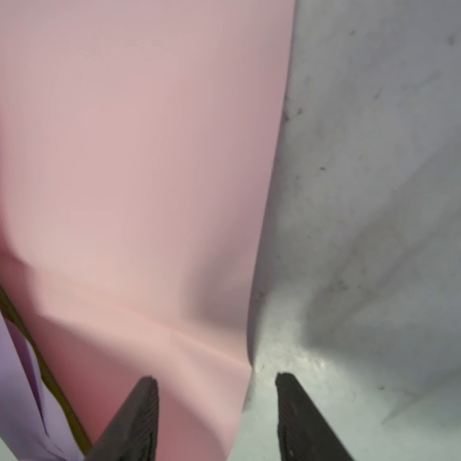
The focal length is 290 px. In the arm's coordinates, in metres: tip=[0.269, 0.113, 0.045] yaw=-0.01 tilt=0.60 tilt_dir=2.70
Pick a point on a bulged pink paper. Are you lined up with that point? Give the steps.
Bulged pink paper: pixel (104, 93)
Where the gripper would land if lowered straight down: (246, 344)
Gap right in the image ≈ -0.060 m
Gap up in the image ≈ 0.094 m
Image right, in the arm's axes = (cos(yaw), sin(yaw)) = (cos(-0.01), sin(-0.01)) = (1.000, -0.010)
Image up, in the arm's axes = (-sin(yaw), cos(yaw)) = (0.010, 1.000)
Move = gap right · image right + gap up · image up = -0.060 · (1.000, -0.010) + 0.094 · (0.010, 1.000) = (-0.059, 0.095) m
New position = tip + move = (0.269, 0.113) + (-0.059, 0.095) = (0.210, 0.208) m
Distance to move = √((-0.059)² + 0.095²) = 0.112 m
Lined up (within 0.02 m)? 0.112 ≥ 0.02, so no
